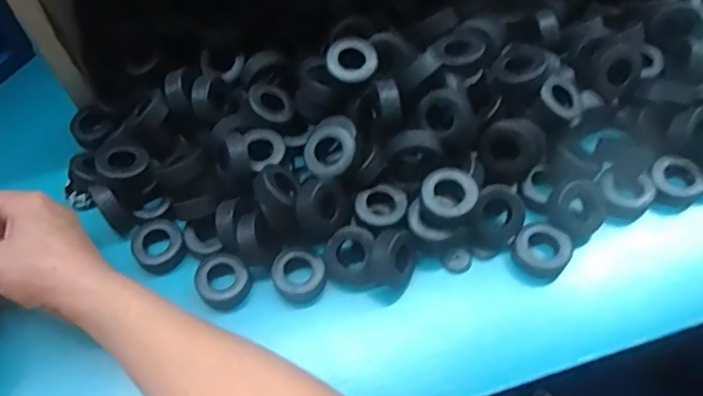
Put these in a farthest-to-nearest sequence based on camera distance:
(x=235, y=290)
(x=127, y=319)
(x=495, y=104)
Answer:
1. (x=495, y=104)
2. (x=235, y=290)
3. (x=127, y=319)

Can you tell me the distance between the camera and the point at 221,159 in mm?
392

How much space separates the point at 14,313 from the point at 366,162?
280 millimetres

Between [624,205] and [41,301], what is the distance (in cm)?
39.7

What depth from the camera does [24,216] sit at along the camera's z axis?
34.8cm

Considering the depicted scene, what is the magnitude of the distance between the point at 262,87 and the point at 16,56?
0.880 feet

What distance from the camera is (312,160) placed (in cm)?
38.9

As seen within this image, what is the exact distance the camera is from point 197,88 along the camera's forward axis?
1.323ft

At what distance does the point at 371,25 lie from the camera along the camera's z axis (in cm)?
43.9

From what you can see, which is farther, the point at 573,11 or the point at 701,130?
the point at 573,11

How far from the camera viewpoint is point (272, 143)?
0.406 meters

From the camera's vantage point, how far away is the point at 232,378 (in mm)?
294

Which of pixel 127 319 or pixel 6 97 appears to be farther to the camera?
pixel 6 97

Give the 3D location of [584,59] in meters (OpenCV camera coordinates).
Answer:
(0.174, -0.105, 0.448)

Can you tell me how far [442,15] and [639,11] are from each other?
0.170 m

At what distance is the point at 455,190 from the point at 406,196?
0.111 feet

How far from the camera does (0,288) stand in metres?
0.329

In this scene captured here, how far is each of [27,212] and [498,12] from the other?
387 mm

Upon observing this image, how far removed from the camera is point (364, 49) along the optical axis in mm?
418

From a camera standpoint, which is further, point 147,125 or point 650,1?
point 650,1

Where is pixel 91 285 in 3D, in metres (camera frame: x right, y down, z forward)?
(-0.156, 0.052, 0.324)

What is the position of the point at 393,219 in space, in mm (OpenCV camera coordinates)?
(28, 15, 395)

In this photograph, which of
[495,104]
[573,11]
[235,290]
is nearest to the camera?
[235,290]
